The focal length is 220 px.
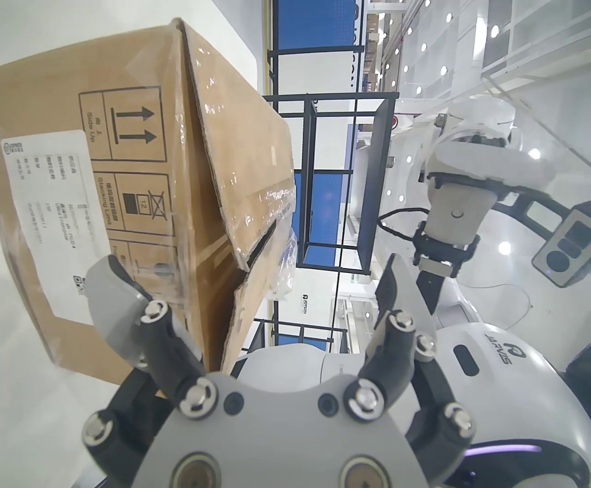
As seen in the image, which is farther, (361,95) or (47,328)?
(361,95)

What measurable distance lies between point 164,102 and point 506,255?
17.237ft

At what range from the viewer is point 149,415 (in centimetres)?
7.3

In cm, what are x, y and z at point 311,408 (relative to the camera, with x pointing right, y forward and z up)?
(0.7, 5.4, -4.0)

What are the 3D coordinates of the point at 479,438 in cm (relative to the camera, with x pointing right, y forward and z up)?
(28.2, 28.0, -27.1)

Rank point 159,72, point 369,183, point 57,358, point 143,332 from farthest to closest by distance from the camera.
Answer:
1. point 369,183
2. point 57,358
3. point 159,72
4. point 143,332

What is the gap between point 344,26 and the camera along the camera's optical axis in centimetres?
232.9

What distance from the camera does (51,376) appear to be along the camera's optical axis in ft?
0.594

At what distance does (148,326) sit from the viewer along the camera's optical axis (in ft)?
0.232

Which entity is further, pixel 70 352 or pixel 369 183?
pixel 369 183

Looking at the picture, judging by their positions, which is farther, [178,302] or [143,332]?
[178,302]

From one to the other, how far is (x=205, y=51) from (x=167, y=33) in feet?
0.072

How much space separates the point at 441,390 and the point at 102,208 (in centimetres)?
17.3

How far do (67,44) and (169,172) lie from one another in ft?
0.651

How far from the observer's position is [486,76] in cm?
337.6

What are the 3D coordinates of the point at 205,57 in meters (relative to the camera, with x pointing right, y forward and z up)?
(-0.039, 0.106, 0.095)

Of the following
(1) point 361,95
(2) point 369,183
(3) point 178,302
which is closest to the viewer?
(3) point 178,302

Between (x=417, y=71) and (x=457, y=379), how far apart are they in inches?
245.80

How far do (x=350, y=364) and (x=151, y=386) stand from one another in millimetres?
472

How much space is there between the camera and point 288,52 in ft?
8.268

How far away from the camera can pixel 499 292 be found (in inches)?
145.82

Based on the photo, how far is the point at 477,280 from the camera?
4.085 m

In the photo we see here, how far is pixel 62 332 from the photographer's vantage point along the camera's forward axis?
164mm
